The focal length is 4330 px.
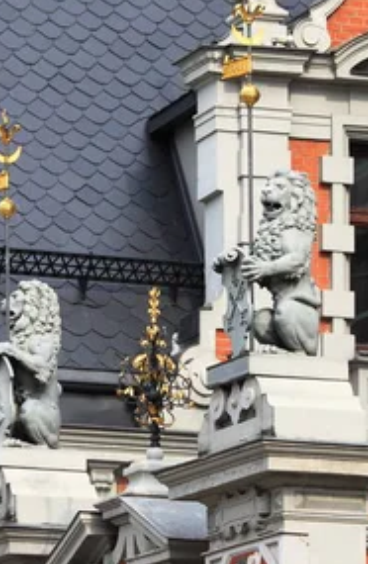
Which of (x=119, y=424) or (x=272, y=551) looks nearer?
(x=272, y=551)

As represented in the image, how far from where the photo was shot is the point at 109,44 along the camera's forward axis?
3862 centimetres

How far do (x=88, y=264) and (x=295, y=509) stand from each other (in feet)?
29.9

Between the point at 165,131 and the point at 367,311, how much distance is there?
310 cm

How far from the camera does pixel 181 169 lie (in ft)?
123

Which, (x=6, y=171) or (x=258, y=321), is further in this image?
(x=6, y=171)

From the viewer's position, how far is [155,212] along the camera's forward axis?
37561 millimetres

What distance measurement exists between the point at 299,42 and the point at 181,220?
2529mm

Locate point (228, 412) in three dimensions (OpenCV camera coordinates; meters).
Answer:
(0.30, 0.87, 28.77)

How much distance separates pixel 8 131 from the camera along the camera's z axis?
120 ft

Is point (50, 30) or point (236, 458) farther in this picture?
point (50, 30)

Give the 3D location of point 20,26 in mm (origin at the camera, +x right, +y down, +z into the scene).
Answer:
(-1457, -2279, 38618)

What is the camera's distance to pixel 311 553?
92.0 ft

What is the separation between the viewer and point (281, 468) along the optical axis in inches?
1100

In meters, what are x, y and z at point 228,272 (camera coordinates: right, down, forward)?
(0.30, -0.07, 29.23)

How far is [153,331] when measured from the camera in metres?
32.3

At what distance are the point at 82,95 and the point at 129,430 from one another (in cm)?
378

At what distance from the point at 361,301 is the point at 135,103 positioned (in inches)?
143

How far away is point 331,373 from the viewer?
28.5 m

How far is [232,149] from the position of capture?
35.8m

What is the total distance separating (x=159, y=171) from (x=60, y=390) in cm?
464
